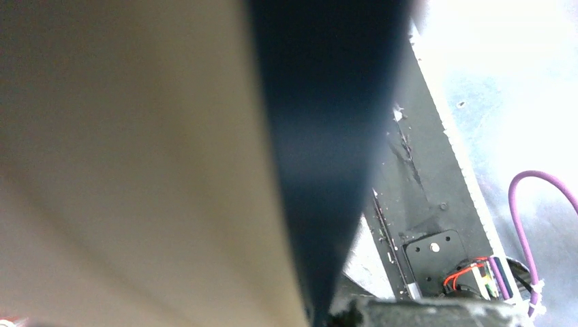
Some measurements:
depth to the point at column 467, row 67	0.365 metres
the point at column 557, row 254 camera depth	0.382 metres
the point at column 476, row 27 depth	0.360 metres
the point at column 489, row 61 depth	0.363 metres
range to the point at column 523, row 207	0.379 metres
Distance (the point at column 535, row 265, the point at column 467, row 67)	0.276 metres
